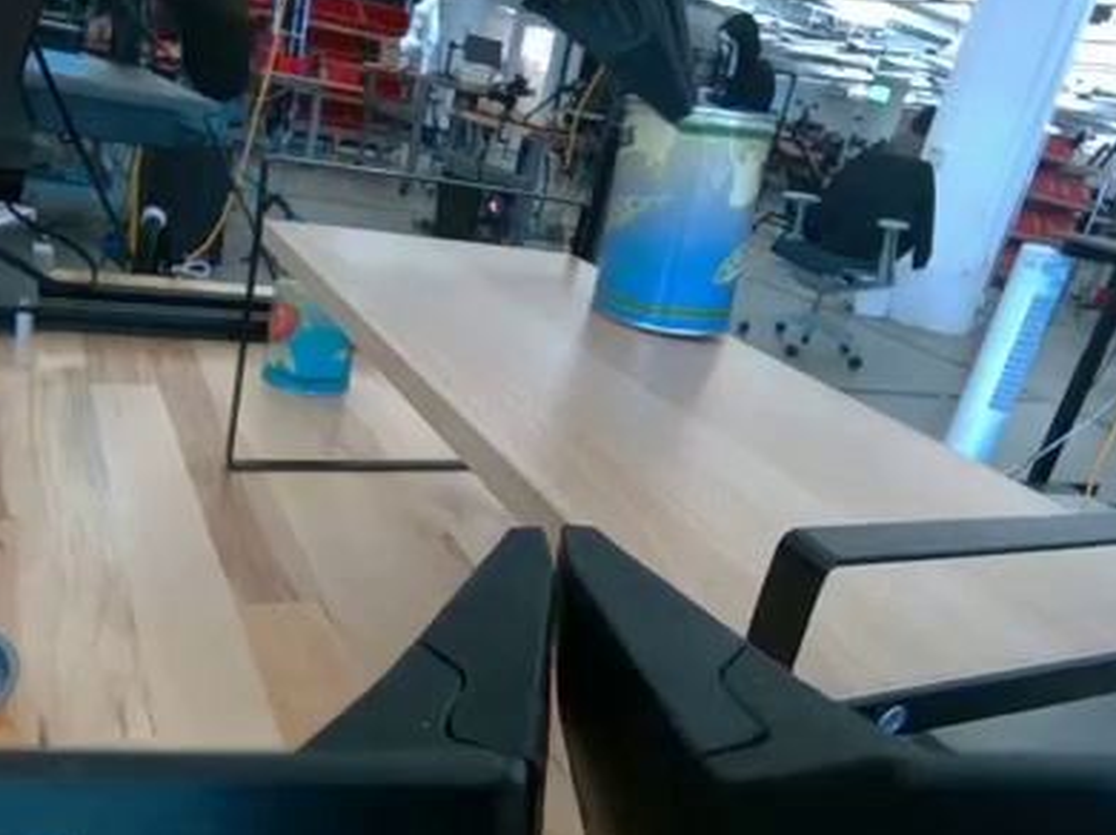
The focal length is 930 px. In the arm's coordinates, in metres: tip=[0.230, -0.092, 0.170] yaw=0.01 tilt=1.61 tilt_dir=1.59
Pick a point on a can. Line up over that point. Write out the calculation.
Can: at (685, 221)
Going straight down, the gripper lands: below the picture
Offset right in the picture ≈ 0.083 m
Offset up in the picture ≈ 0.313 m
Picture right, in the arm's axes = (cos(yaw), sin(yaw)) = (cos(0.01), sin(0.01)) = (1.000, 0.010)
Picture up, in the arm's axes = (-sin(yaw), cos(yaw)) = (-0.010, 1.000)
Move = offset right · picture right + offset up · picture up = 0.083 · (1.000, 0.010) + 0.313 · (-0.010, 1.000) = (0.080, 0.314) m
Target = tip + move = (0.230, -0.092) + (0.080, 0.314) = (0.310, 0.222) m
Distance to move = √(0.080² + 0.314²) = 0.324 m
Already lined up (within 0.02 m)? 0.324 ≥ 0.02, so no
